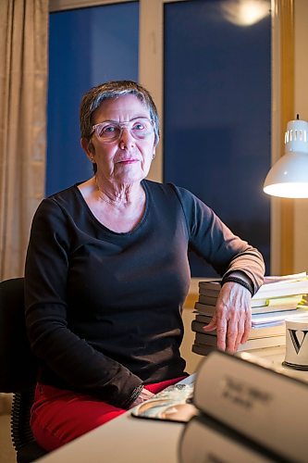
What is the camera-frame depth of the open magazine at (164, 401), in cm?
77.3
